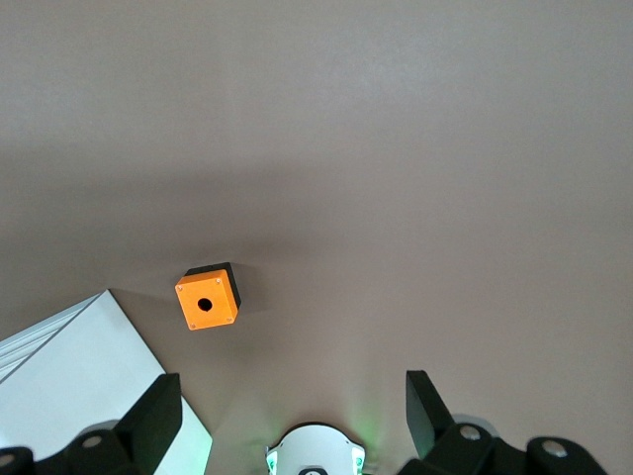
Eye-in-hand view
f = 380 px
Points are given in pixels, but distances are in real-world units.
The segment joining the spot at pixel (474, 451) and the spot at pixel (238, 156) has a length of 52.6 centimetres.
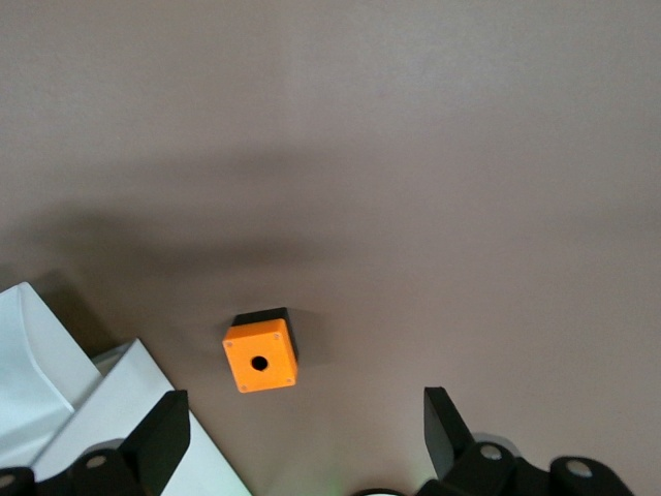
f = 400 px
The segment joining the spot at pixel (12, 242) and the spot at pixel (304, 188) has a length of 37.9 centimetres.
